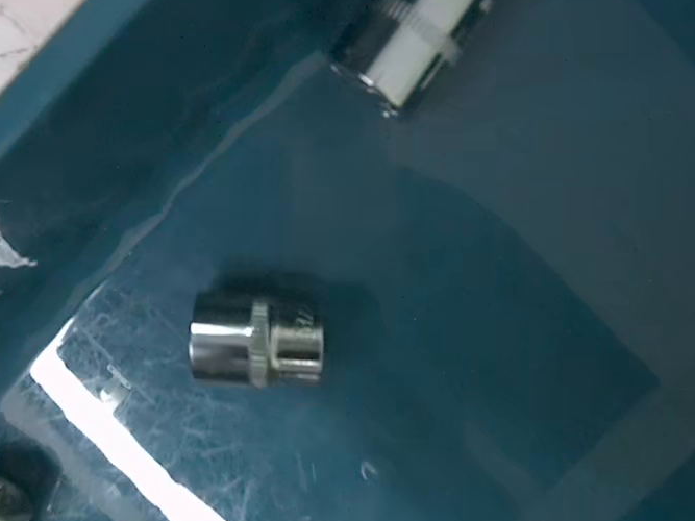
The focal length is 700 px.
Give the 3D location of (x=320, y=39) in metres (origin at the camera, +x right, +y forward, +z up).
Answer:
(-0.006, 0.132, 0.040)

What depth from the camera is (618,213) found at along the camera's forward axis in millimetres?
144

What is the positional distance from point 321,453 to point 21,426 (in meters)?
0.07

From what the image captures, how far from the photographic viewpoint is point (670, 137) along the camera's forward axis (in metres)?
0.14

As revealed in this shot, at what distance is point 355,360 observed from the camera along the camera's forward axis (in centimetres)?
14.8

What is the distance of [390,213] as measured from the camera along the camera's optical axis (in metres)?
0.14

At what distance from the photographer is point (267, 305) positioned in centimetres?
13.7

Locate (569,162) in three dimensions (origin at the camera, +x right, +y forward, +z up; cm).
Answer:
(4.0, 14.2, 1.8)

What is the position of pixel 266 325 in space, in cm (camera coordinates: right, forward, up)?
(-1.6, 13.5, -1.1)

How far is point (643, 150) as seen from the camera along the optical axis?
14.2 centimetres

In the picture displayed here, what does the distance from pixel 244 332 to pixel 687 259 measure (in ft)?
0.28

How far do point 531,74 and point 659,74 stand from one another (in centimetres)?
2.2

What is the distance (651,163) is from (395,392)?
0.207ft

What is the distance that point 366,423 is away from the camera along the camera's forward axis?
15.1cm

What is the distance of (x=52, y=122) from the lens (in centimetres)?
8.0

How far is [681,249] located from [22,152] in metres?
0.12

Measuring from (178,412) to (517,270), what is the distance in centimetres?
7.4

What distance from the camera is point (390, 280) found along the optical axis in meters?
0.14
